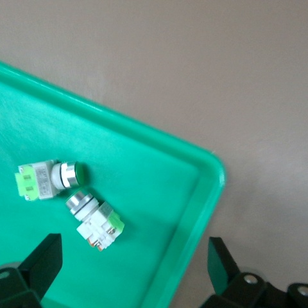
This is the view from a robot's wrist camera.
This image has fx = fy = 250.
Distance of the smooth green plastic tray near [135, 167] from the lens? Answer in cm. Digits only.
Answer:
27.7
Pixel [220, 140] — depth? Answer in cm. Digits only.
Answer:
27.5
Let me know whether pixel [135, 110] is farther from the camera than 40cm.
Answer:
No.
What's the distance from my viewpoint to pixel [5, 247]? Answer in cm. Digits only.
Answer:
28.5
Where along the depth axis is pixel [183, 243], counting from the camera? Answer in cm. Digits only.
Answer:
26.9
